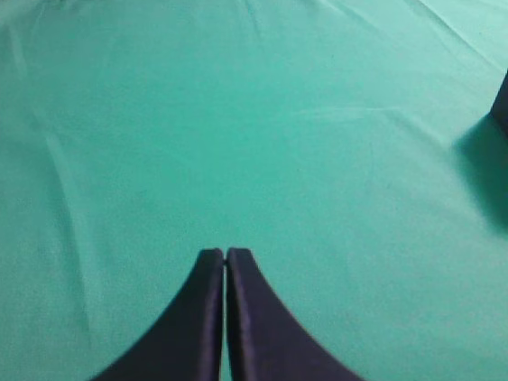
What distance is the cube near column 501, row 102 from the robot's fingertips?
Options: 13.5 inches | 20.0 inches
13.5 inches
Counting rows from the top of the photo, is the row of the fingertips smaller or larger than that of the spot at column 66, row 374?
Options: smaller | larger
smaller
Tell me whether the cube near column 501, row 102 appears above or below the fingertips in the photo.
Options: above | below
above
